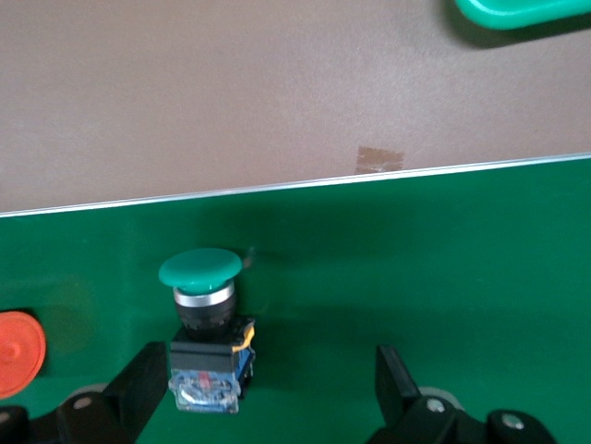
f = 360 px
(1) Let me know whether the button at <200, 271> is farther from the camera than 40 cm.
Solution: no
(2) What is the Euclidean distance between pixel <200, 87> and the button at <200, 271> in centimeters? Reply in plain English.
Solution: It comes to 13.6 cm.
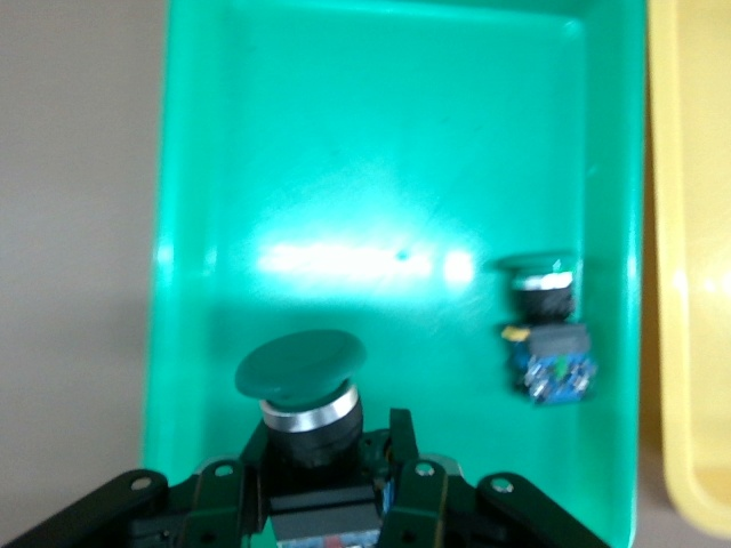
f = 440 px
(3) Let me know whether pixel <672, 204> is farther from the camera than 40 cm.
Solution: no
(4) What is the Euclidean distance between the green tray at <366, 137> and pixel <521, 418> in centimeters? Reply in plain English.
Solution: It comes to 18.3 cm.
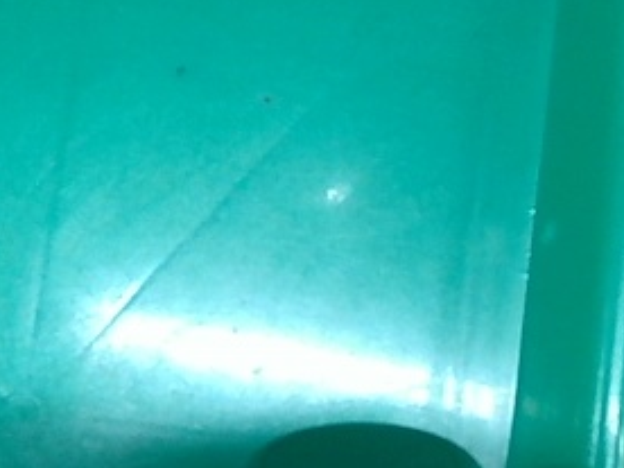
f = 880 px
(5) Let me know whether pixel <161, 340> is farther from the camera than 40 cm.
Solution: no
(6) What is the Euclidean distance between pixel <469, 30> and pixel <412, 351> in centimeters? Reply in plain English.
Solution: It comes to 7.8 cm.
